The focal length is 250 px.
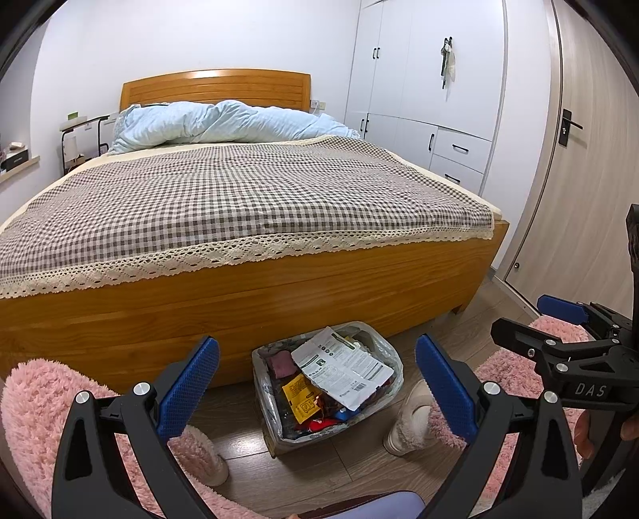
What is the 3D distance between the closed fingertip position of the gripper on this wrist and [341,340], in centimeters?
37.1

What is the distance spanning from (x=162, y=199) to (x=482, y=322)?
1.155 metres

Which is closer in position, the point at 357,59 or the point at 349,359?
the point at 349,359

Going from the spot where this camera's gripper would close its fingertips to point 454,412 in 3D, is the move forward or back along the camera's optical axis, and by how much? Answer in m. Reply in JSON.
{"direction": "back", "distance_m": 0.064}

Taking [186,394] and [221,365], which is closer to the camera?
[186,394]

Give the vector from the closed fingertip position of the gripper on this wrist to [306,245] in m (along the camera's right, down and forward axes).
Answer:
(-0.015, -0.070, 0.240)

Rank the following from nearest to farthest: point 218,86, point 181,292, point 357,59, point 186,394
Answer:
point 186,394 < point 181,292 < point 218,86 < point 357,59

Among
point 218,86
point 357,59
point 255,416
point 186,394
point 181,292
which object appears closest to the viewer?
point 186,394

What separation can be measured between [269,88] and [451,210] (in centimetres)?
208.8

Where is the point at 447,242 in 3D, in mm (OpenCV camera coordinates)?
(315, -63, 528)

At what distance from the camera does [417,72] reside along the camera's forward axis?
124.4 centimetres

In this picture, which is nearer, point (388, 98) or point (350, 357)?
point (350, 357)

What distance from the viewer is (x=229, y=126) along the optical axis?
1.006 metres

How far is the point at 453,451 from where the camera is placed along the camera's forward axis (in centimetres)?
43.9

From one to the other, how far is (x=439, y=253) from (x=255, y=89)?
213.5cm

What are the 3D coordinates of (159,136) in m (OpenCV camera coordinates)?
(-0.862, -0.730, 1.012)

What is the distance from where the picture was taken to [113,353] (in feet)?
1.063

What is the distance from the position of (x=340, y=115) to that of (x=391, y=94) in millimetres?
782

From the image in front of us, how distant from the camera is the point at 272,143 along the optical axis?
41.21 inches

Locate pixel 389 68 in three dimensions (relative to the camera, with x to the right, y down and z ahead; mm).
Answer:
(616, -1673, 1480)

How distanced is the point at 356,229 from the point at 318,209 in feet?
0.243

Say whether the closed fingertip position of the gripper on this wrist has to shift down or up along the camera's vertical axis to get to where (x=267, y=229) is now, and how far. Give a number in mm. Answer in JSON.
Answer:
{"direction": "up", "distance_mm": 90}

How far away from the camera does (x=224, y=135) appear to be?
103.4 centimetres

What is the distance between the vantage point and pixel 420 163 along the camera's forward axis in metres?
1.521

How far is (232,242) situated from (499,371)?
0.421 meters

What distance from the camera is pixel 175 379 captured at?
7.2cm

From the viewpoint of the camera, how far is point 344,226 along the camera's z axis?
392 mm
